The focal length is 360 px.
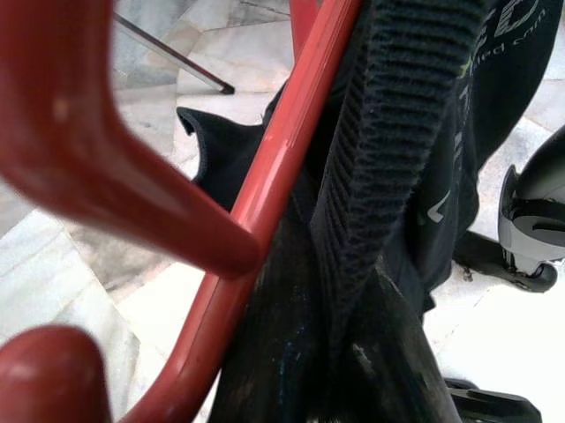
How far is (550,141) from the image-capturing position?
0.32 metres

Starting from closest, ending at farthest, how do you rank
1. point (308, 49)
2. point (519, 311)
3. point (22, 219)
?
point (308, 49) < point (519, 311) < point (22, 219)

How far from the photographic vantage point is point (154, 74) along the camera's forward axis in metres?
0.97

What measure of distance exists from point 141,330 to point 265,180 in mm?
757

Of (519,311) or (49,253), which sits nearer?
(519,311)

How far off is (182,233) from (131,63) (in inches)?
43.91

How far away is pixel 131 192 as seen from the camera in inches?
2.36

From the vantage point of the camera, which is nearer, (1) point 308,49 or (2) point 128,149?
(2) point 128,149

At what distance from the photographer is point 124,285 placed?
30.36 inches

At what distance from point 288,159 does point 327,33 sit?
0.04m

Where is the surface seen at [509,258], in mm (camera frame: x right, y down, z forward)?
(365, 75, 573)

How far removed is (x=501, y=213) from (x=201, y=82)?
789mm

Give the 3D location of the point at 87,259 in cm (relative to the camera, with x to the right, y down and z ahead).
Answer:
(-44.9, 10.9, 81.0)

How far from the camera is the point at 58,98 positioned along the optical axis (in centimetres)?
5.5

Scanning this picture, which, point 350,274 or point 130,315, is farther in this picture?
point 130,315

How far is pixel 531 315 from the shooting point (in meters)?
0.60

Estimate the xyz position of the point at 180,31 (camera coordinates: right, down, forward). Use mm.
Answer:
(-299, -521, 1017)

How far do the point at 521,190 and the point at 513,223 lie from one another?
0.139 feet

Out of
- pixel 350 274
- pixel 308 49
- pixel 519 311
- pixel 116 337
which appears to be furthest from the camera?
pixel 116 337

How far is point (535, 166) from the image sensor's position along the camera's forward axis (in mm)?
338

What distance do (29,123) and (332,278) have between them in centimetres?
5.5

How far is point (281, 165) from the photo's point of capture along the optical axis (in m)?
0.08

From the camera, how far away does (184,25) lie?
1023 millimetres
